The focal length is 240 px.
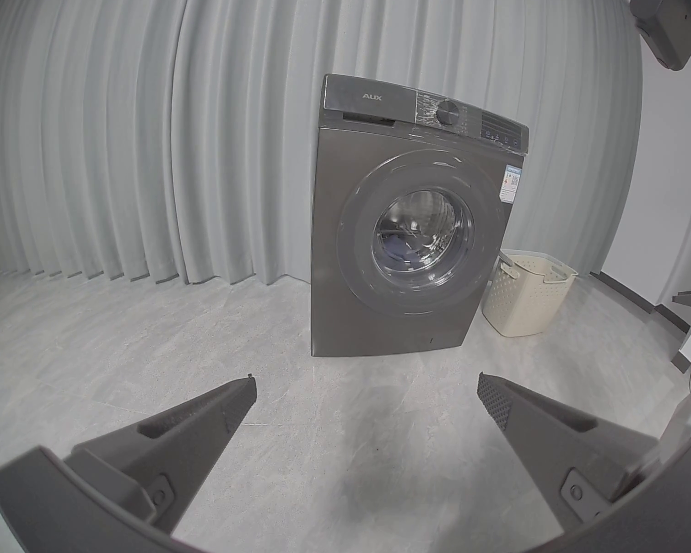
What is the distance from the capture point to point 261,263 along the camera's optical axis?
1.152 m

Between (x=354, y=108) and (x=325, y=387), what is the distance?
2.544 feet

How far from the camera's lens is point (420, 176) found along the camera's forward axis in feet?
1.772

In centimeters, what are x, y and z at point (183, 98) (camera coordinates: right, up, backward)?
(-68.6, 71.8, -71.3)

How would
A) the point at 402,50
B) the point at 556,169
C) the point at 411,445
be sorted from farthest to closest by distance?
the point at 556,169 → the point at 402,50 → the point at 411,445

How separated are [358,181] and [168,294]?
1103 millimetres

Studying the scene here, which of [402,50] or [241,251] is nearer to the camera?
[402,50]

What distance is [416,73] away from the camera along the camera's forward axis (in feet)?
2.673

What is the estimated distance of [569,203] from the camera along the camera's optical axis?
1.202m

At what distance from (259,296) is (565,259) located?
222.3cm

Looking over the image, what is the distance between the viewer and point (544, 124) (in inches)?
37.05

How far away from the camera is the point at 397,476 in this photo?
48.6 cm

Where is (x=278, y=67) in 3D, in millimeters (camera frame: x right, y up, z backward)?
(-293, 851, -746)

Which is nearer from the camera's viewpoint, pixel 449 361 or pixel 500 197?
pixel 500 197

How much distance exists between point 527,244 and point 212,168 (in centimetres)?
192.0

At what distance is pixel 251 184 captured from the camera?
38.51 inches

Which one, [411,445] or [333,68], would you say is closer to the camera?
[411,445]

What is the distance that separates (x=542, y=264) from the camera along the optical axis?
1027 mm

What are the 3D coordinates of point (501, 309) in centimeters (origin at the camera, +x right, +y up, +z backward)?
(71.4, -16.0, -95.6)

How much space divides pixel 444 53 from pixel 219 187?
1.178 metres

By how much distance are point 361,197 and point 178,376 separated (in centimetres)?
80.6

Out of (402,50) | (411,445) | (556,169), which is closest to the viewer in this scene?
(411,445)

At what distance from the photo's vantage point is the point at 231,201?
3.278 ft
